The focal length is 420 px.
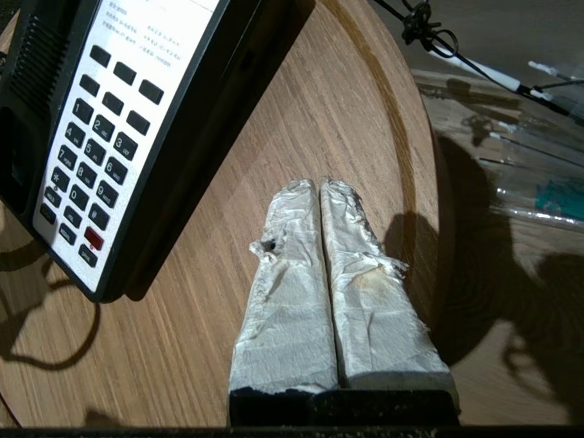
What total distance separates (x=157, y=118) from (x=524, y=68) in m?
0.50

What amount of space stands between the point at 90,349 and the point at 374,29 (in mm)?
271

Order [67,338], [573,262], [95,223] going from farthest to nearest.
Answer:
1. [573,262]
2. [67,338]
3. [95,223]

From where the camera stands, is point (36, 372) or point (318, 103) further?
point (36, 372)

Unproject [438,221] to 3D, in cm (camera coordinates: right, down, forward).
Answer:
(6.7, 0.1, 19.3)

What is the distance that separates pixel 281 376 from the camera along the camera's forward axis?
69 millimetres

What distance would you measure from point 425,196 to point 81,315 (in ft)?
0.80

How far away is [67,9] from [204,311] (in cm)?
19.3

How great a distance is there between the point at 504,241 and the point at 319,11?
2.020 ft

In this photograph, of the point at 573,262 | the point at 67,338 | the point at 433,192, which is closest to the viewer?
the point at 433,192

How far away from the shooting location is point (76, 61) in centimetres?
23.5

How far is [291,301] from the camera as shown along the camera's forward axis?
3.22 inches

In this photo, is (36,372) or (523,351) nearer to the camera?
(36,372)

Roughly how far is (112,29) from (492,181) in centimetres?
66.7

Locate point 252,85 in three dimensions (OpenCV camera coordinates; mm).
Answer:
(-24, -77, 239)

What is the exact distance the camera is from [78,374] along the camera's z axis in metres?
0.29

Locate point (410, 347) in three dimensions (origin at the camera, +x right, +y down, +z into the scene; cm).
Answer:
(2.2, 2.4, 7.6)

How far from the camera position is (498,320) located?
0.72 m

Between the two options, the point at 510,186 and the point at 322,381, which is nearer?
the point at 322,381

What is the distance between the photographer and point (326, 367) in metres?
0.07

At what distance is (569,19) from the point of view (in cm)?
41.6

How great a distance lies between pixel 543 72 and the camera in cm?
51.6

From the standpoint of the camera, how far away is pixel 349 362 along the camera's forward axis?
0.07 m
